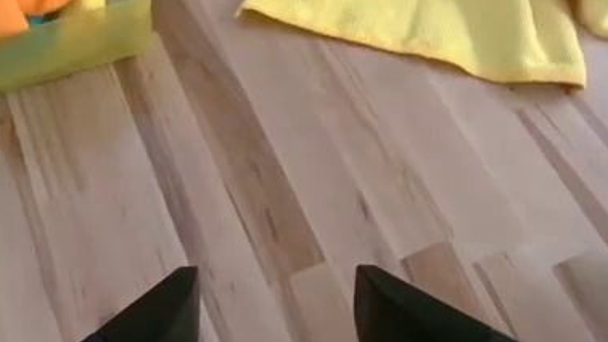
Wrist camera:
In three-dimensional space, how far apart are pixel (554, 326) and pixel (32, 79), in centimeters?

41.2 centimeters.

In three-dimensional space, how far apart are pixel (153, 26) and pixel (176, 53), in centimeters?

3.5 centimeters.

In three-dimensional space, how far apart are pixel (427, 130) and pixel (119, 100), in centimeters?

23.7 centimeters.

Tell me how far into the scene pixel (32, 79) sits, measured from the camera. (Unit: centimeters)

38.8 centimeters.

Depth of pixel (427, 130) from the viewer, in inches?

16.1 inches.

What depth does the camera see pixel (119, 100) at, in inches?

15.7 inches.

